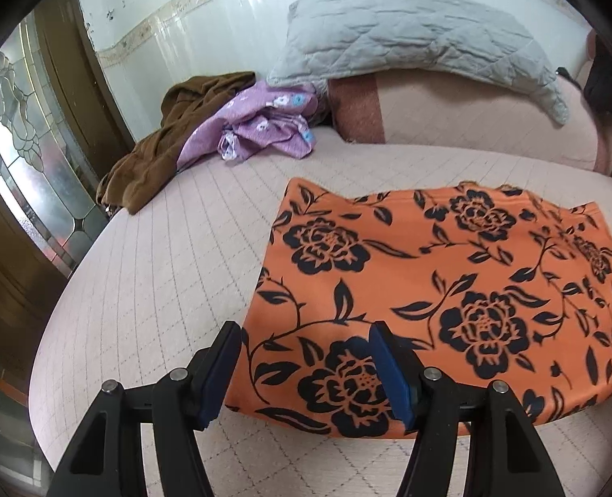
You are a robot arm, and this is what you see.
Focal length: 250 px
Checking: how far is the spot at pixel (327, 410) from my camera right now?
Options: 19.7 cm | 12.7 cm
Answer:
12.7 cm
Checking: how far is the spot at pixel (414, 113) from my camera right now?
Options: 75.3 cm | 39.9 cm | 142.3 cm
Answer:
39.9 cm
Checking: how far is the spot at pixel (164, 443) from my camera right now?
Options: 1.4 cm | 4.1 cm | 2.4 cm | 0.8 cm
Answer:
4.1 cm
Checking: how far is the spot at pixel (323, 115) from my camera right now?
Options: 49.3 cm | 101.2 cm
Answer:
49.3 cm
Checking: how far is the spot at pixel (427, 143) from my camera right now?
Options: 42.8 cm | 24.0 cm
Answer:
42.8 cm
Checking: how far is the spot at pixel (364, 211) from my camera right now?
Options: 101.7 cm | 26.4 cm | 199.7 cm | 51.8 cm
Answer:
26.4 cm
